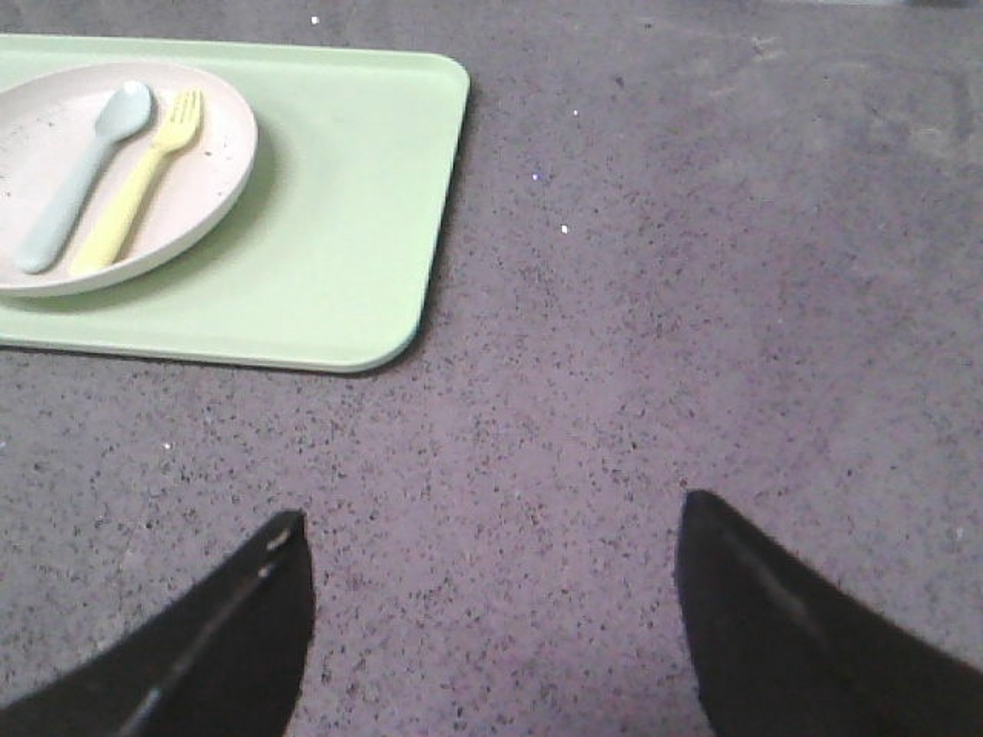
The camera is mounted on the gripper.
Would a move to the left bring the gripper in line with the yellow fork? Return a boolean. Answer: true
Suppose you drive the end effector forward by 18 cm. Would you still come up short of the yellow fork? Return a boolean. Answer: true
